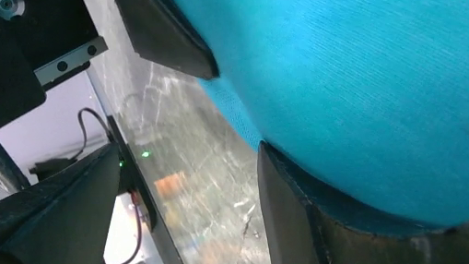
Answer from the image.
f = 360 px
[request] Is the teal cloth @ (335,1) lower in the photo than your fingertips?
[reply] No.
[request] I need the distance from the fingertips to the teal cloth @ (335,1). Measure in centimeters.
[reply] About 8.4 cm.
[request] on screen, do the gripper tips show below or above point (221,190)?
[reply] Above.
